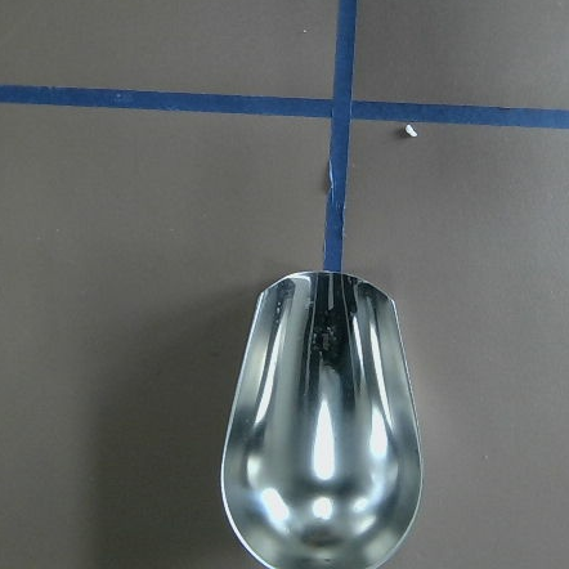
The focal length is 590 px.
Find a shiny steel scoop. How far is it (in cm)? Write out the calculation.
Location: (322, 428)
Endpoints: (231, 420), (416, 420)
Apparent size = 416 - 231 = 185 px
Real size ~ 9.4 cm
Distance from the camera = focal length * real size / apparent size = 590 * 9.4 / 185 = 30.0 cm
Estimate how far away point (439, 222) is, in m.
0.326
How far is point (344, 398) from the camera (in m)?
0.307
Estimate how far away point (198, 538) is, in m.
0.329
